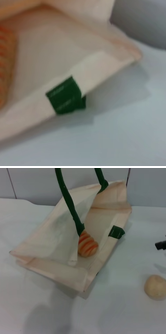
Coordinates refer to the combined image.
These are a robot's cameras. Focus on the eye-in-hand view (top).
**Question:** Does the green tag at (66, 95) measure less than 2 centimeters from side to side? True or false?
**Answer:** false

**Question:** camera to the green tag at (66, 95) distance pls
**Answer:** Maybe 31 centimeters.

